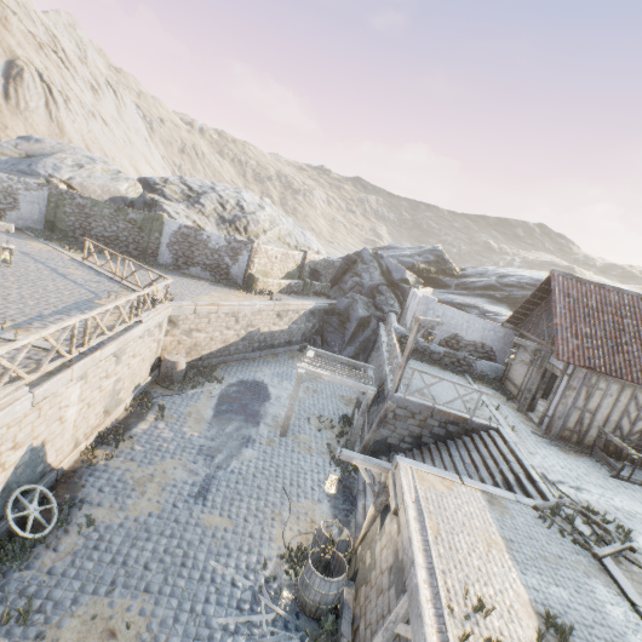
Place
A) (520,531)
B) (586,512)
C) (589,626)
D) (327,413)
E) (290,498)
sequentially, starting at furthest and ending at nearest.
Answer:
1. (327,413)
2. (290,498)
3. (586,512)
4. (520,531)
5. (589,626)

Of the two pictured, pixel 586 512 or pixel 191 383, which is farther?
pixel 191 383

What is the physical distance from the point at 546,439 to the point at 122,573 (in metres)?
13.9

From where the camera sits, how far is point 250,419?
636 inches

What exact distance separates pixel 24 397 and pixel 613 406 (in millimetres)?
17688

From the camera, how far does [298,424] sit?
1693 centimetres

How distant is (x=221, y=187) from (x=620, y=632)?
3832cm

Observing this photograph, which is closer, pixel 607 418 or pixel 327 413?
pixel 607 418

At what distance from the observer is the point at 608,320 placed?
14.9m

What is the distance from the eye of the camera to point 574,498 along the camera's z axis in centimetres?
1051

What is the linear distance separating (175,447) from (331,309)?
18.2m

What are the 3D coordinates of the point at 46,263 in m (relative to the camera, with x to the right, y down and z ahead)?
(-12.75, -2.67, 17.93)

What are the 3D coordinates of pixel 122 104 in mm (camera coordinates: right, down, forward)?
(-40684, -44343, 79495)

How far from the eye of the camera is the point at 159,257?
24.7 m

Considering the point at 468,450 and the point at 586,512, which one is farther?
the point at 468,450

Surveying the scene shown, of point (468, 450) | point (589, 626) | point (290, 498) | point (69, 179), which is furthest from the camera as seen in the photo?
point (69, 179)

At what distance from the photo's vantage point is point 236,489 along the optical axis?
39.0ft

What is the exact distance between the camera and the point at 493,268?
133 ft

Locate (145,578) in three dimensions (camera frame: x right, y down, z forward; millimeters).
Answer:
(-3838, 5634, 8422)

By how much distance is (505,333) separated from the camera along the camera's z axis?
1997cm

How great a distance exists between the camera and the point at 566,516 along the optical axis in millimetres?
9450

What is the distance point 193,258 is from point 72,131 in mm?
36789

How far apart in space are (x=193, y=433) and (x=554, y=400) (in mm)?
13600
